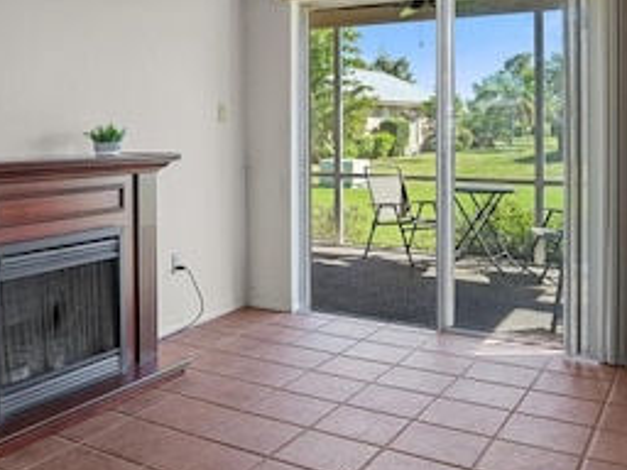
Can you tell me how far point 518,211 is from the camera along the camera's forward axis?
4.51m

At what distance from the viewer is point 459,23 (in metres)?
4.40

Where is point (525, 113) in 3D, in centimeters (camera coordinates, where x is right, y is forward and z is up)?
(113, 432, 68)

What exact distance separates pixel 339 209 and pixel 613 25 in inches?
79.0

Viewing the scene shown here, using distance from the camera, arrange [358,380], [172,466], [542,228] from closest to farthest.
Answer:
[172,466], [358,380], [542,228]

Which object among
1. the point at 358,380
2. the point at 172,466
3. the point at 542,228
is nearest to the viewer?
the point at 172,466

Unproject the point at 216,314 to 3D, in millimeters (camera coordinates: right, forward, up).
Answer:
(-625, 4840, -480)

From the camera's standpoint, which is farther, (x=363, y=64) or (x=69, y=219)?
(x=363, y=64)

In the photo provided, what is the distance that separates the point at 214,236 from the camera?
4773mm

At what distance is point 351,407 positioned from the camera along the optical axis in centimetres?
342

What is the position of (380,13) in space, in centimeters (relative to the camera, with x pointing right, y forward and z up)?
(41, 469, 138)

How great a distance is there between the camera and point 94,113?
145 inches

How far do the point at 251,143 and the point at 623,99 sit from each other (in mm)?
2191

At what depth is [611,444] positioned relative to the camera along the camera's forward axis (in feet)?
10.5

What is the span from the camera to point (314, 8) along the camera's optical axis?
483cm

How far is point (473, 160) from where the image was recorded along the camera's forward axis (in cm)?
451

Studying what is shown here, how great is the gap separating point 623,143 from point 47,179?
276cm

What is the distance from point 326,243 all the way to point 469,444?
229 cm

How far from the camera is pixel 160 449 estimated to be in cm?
291

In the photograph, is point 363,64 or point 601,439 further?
point 363,64

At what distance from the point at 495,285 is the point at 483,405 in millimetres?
1344

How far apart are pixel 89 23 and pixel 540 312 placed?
2.97 metres

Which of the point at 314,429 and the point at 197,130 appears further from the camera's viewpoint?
the point at 197,130
